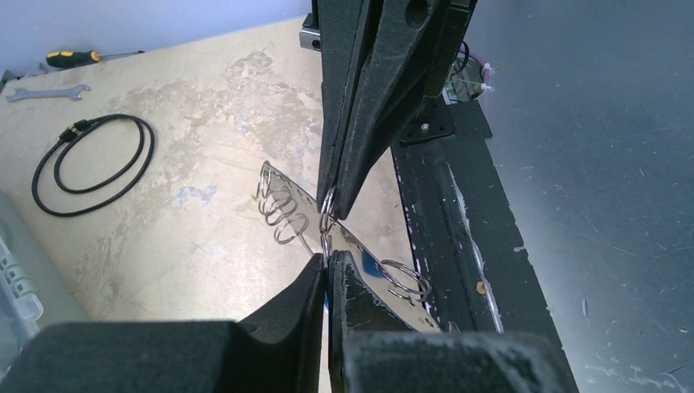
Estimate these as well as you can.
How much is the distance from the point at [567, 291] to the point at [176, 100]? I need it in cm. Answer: ~60 cm
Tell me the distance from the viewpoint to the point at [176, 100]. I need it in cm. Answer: ~57 cm
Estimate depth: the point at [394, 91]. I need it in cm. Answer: ~13 cm
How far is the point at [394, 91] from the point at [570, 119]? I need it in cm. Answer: ~38 cm
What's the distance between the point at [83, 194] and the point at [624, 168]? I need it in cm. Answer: ~69 cm
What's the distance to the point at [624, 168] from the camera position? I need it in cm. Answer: ~38 cm
